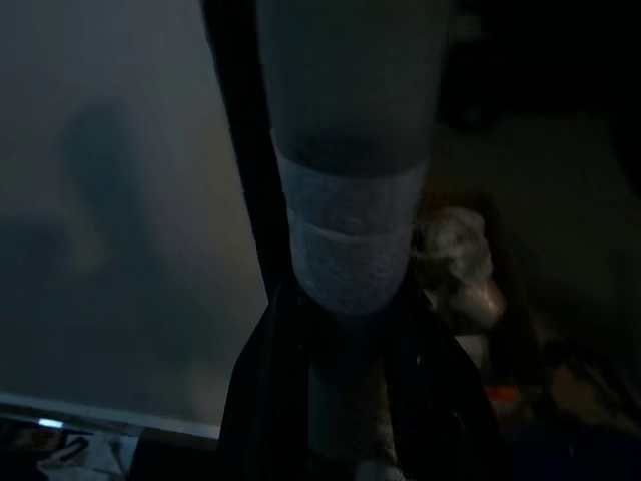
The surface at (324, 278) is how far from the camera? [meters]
0.071m
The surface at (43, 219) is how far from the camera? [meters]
0.303m
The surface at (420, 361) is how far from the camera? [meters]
0.069m
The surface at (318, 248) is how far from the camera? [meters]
0.066m
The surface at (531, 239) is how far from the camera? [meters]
0.941m
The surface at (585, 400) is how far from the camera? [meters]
0.728m
